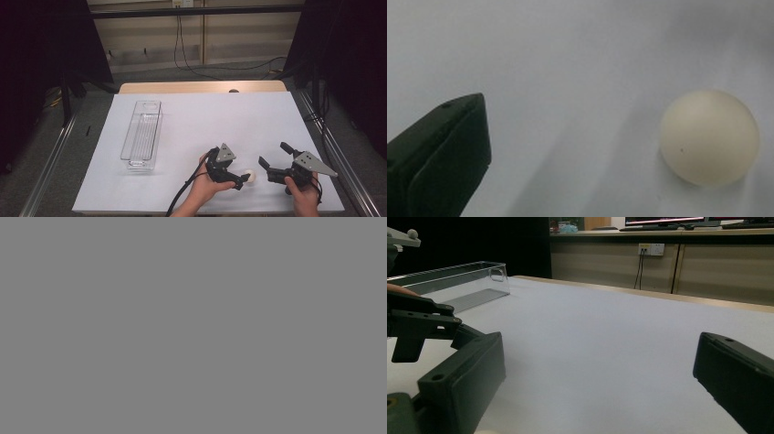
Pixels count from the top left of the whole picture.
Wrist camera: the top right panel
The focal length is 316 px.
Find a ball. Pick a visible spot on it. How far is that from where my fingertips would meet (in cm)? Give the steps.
Where the fingertips would meet: at (629, 106), depth ~ 11.4 cm
Ball: at (709, 136), depth ~ 11.8 cm
Ahead = object depth - fingertip depth = 11.8 - 11.4 = 0.4 cm
Right of the fingertips ~ 3.0 cm
Down from the fingertips ~ 1.2 cm
Total distance = sqrt(ahead**2 + right**2 + down**2) = sqrt(0.4**2 + 3.0**2 + 1.2**2) = 3.3 cm
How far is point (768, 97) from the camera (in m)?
0.186
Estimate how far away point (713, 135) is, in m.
0.118
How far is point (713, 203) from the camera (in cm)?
13.9
